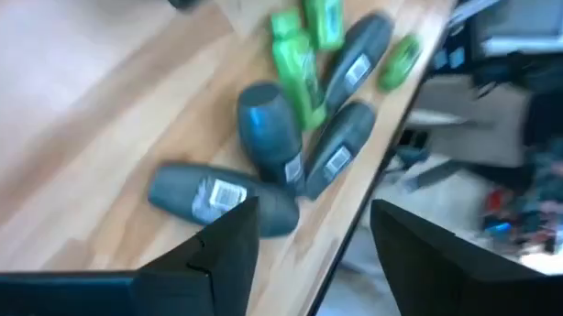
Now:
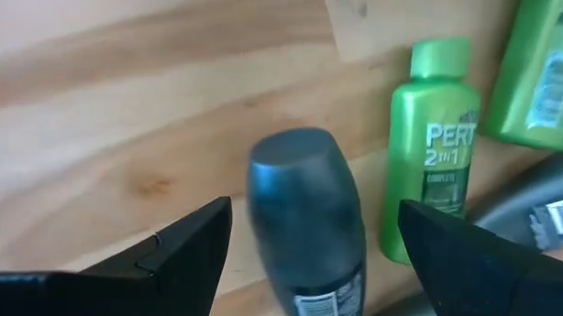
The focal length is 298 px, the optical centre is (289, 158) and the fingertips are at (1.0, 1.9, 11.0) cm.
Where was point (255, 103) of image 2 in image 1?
[209, 84]
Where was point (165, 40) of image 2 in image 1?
[146, 68]
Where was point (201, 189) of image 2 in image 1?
[205, 148]
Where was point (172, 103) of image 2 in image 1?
[167, 107]
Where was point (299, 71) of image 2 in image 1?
[223, 56]
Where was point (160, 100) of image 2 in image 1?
[160, 108]
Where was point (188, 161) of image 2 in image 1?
[192, 136]
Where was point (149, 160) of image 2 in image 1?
[171, 147]
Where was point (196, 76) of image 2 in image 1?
[172, 83]
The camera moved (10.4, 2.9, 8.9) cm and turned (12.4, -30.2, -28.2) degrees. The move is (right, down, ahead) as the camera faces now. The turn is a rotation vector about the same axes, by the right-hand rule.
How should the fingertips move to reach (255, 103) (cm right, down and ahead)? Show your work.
Same point in image 1: (209, 84)
Lens distortion: small
Without the rotation = (209, 84) rotated by (-12.4, 30.2, 28.2) degrees = (393, 158)
Shift in x = 393 − 255 = 138 px
Pixels from centre = 393 − 289 = 104 px
Depth = (focal length × move right − pixels from centre × move ahead) / shift = (298 × 10.4 − 104 × 8.9) / 138 = (3099.2 − 925.6) / 138 = 2173.6 / 138 = 15.8 cm
Right of the camera = (x − centre x) × depth / focal length = (255 − 289) × 15.8 / 298 = -1.8 cm
Down from the camera = (y − centre y) × depth / focal length = (103 − 158) × 15.8 / 298 = -2.9 cm
From the fingertips = (right, down, depth) − fingertips = (-1.8, -2.9, 15.8) − (1.0, 1.9, 11.0) = (-2.8, -4.8, 4.8) cm
Between the fingers? no
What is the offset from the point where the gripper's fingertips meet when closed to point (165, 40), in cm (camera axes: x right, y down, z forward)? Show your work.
Same point in image 1: (146, 68)
Lens distortion: small
Without the rotation = (146, 68) rotated by (-12.4, 30.2, 28.2) degrees = (347, 124)
Shift in x = 347 − 165 = 182 px
Pixels from centre = 347 − 289 = 58 px
Depth = (focal length × move right − pixels from centre × move ahead) / shift = (298 × 10.4 − 58 × 8.9) / 182 = (3099.2 − 516.2) / 182 = 2583 / 182 = 14.2 cm
Right of the camera = (x − centre x) × depth / focal length = (165 − 289) × 14.2 / 298 = -5.9 cm
Down from the camera = (y − centre y) × depth / focal length = (40 − 158) × 14.2 / 298 = -5.6 cm
From the fingertips = (right, down, depth) − fingertips = (-5.9, -5.6, 14.2) − (1.0, 1.9, 11.0) = (-6.9, -7.5, 3.2) cm
Between the fingers? no
